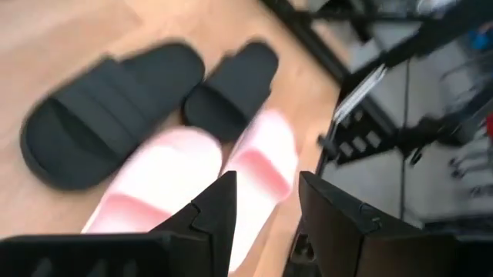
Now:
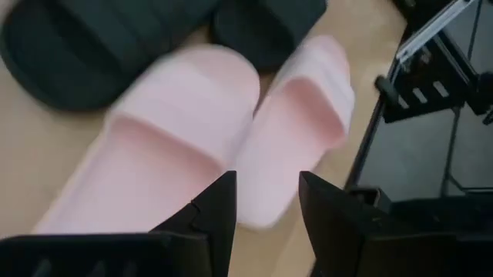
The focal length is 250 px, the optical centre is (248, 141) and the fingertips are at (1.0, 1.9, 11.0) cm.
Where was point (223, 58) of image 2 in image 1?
[193, 137]
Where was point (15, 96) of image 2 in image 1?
[25, 181]
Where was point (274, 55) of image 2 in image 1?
[233, 129]
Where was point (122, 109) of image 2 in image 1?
[117, 188]
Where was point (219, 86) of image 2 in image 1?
[190, 162]
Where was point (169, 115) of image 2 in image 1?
[153, 189]
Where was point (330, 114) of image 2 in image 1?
[277, 176]
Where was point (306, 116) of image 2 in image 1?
[259, 179]
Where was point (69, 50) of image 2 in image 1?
[73, 142]
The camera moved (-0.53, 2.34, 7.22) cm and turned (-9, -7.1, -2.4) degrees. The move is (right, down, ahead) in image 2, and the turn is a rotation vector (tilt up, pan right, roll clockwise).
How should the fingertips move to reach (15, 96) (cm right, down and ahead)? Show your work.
Same point in image 1: (25, 181)
Lens distortion: small
Without the rotation = (25, 181) rotated by (9, 7.1, 2.4) degrees = (76, 132)
Disparity in x = 76 − 15 = 61 px
Pixels from centre = 76 − 248 = -172 px
Depth = (focal length × move right − pixels from centre × move ahead) / disparity = (250 × (-0.53) − (-172) × 7.22) / 61 = (-132.5 − (-1241.84)) / 61 = 1109.34 / 61 = 18.2 cm
Right of the camera ≈ -17.2 cm
Down from the camera ≈ -3.3 cm
Offset = (right, down, depth) − fingertips = (-17.2, -3.3, 18.2) − (1.0, 1.9, 11.0) = (-18.2, -5.2, 7.2) cm
Between the fingers? no
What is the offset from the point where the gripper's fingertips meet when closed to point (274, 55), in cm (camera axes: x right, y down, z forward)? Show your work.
Same point in image 1: (233, 129)
Lens distortion: small
Without the rotation = (233, 129) rotated by (9, 7.1, 2.4) degrees = (265, 89)
Disparity in y = 89 − 55 = 34 px
Pixels from centre = 89 − 141 = -52 px
Depth = (focal length × move down − pixels from centre × move ahead) / disparity = (250 × 2.34 − (-52) × 7.22) / 34 = (585 − (-375.44)) / 34 = 960.44 / 34 = 28.2 cm
Right of the camera = (x − centre x) × depth / focal length = (274 − 248) × 28.2 / 250 = 2.9 cm
Down from the camera = (y − centre y) × depth / focal length = (55 − 141) × 28.2 / 250 = -9.7 cm
Offset = (right, down, depth) − fingertips = (2.9, -9.7, 28.2) − (1.0, 1.9, 11.0) = (1.9, -11.6, 17.2) cm
Between the fingers? no
